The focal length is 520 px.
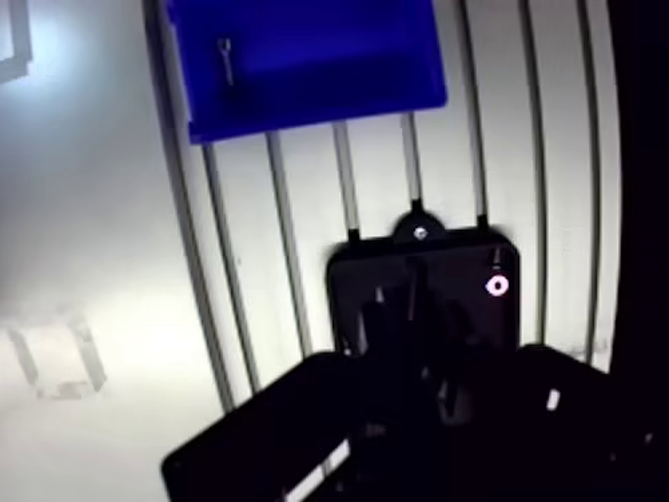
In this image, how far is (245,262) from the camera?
398 mm

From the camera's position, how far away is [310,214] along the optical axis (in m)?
0.386

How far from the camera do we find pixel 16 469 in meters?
0.473

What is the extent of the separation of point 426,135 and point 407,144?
0.016 m

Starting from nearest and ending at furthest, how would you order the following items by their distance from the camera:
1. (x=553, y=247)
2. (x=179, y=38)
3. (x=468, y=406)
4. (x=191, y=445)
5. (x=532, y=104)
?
1. (x=191, y=445)
2. (x=468, y=406)
3. (x=179, y=38)
4. (x=532, y=104)
5. (x=553, y=247)

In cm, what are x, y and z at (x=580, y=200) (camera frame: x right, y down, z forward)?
(19.7, -4.0, 37.5)

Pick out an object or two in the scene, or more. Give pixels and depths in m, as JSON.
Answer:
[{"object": "blue bin", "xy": [302, 55], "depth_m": 0.347}, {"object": "tray", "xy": [478, 267], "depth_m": 0.387}]

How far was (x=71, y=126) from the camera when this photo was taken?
357 millimetres

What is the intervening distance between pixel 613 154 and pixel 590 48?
86mm

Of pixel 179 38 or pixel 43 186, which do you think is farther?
pixel 43 186

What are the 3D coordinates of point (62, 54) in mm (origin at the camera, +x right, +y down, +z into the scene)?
(-212, -156, 339)

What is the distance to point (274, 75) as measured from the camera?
35.1 cm

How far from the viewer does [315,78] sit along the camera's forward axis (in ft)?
1.145

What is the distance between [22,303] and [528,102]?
46.3 centimetres

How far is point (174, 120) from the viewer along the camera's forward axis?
36.6 cm

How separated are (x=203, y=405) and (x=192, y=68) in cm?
28.2

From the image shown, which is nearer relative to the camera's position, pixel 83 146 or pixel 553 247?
pixel 83 146

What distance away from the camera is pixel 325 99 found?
0.323 m
